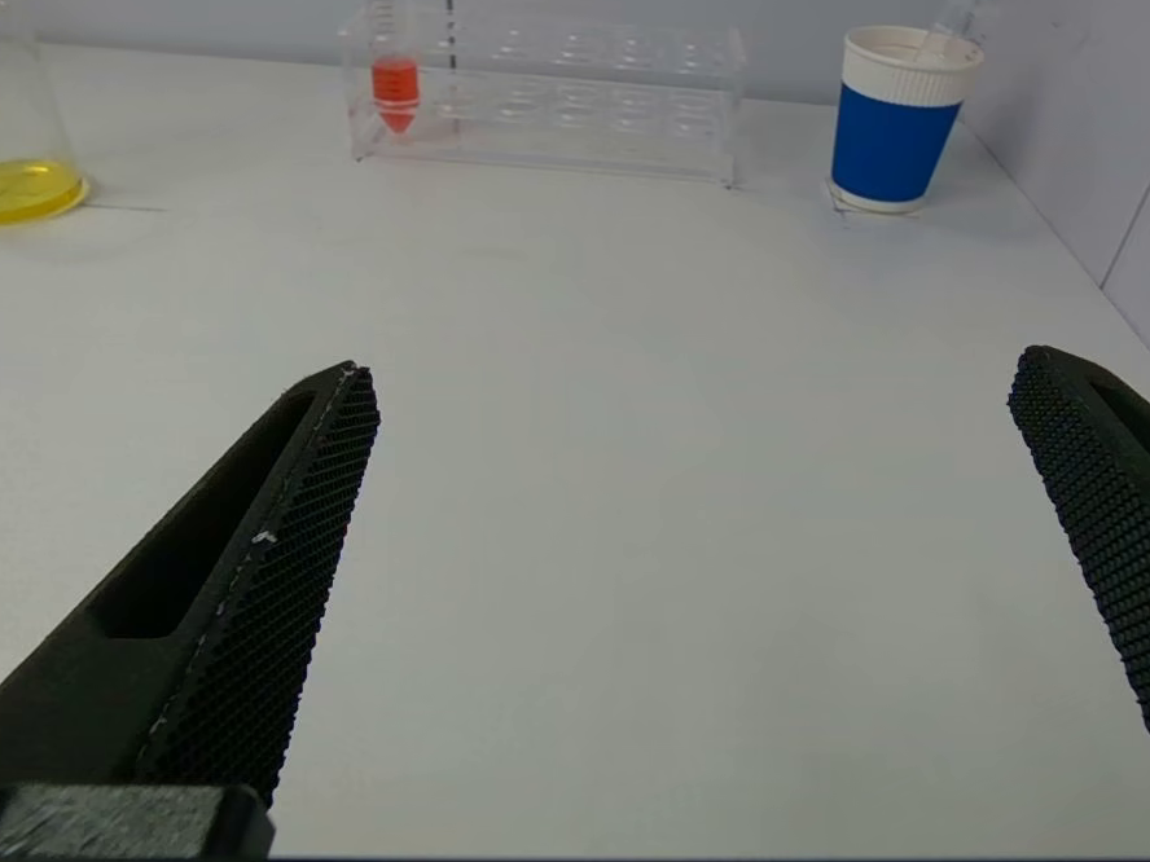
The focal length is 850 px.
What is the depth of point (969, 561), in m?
0.29
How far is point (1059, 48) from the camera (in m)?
0.52
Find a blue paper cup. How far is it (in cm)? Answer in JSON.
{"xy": [908, 86], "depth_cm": 45.6}
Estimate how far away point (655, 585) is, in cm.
27.4
